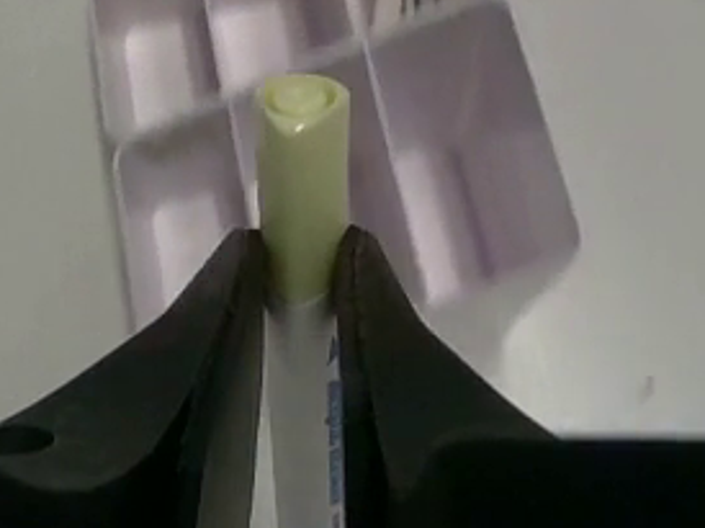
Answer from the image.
The estimated depth of the pale yellow cap at (304, 109) from the camera is 13 cm.
